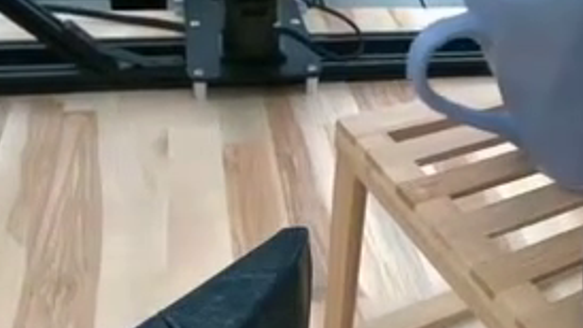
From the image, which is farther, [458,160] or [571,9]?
[458,160]

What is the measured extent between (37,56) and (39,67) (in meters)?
0.02

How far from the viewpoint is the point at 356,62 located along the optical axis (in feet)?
2.50

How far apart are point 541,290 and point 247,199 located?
1.163 feet

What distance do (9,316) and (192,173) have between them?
0.19 meters

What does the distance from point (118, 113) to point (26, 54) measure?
5.54 inches

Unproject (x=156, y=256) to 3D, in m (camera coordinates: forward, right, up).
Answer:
(0.526, -0.096, -0.068)

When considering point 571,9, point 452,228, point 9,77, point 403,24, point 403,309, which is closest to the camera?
point 571,9

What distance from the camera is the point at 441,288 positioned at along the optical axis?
1.614 ft

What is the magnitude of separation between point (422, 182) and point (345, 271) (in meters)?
0.10

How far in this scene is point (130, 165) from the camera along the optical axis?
24.49 inches

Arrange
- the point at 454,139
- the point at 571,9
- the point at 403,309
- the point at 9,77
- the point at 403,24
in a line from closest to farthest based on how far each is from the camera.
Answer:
the point at 571,9
the point at 454,139
the point at 403,309
the point at 9,77
the point at 403,24

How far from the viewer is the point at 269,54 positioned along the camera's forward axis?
722 millimetres

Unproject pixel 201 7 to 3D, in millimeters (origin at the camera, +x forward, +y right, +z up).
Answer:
(825, -102, 183)

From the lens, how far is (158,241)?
1.771 feet

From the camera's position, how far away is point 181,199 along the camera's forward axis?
0.58 m

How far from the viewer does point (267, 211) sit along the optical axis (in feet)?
1.86

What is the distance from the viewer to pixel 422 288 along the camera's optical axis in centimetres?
49.3

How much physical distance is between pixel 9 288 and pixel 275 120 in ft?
0.93

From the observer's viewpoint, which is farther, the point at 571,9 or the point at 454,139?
the point at 454,139

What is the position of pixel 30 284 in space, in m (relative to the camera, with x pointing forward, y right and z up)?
(0.503, -0.175, -0.082)

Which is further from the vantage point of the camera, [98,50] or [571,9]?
[98,50]

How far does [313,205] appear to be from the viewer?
57.5cm
